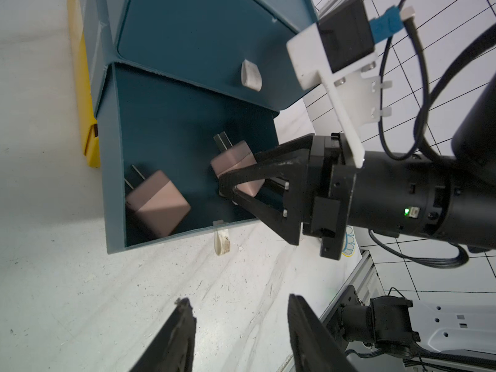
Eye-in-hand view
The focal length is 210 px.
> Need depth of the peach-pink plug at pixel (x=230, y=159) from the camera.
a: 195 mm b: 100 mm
a
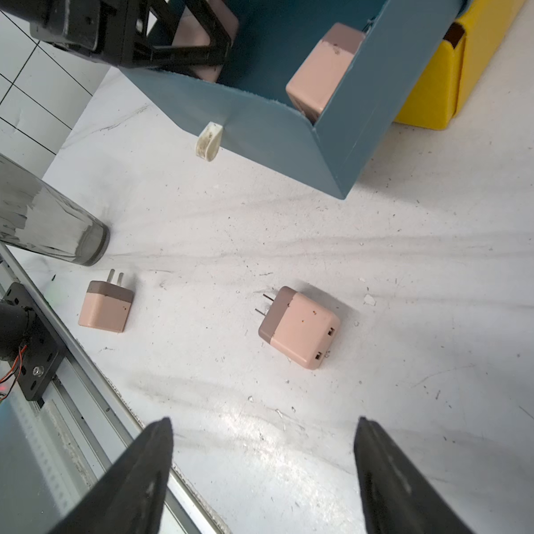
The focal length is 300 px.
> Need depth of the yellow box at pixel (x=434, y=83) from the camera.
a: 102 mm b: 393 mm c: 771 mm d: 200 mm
d
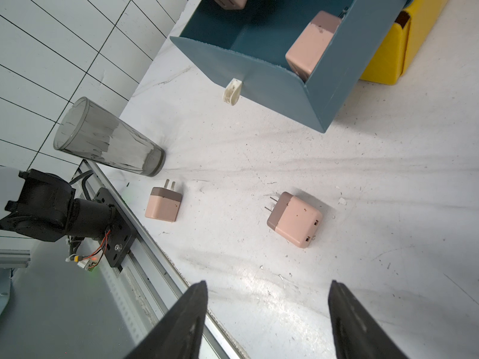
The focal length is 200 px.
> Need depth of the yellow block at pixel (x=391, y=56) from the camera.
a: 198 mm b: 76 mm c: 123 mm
a
